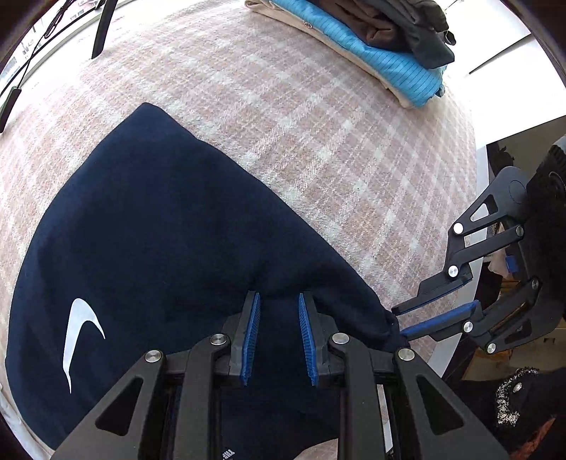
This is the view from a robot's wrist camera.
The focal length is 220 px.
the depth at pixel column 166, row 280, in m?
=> 0.116 m.
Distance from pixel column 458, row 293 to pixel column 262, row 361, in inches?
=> 10.2 in.
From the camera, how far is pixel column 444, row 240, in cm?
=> 20.6 cm.
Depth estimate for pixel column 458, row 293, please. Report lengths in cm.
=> 20.7 cm.
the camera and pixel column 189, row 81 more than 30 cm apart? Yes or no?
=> No.
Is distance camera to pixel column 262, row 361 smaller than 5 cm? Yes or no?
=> No.
